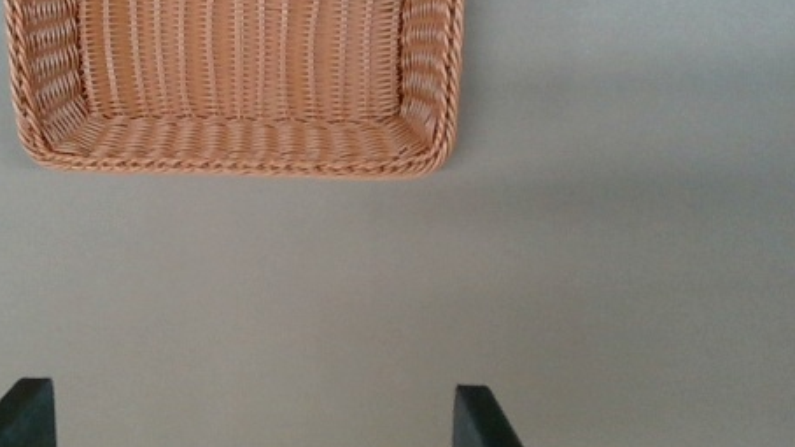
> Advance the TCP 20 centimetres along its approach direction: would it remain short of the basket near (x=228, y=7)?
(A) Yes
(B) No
A
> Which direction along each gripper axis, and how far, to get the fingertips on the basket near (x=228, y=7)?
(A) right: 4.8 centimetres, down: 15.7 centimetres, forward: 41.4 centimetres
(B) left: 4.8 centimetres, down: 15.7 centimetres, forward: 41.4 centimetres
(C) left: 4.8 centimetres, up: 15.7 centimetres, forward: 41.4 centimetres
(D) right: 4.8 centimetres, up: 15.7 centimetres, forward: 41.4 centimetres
C
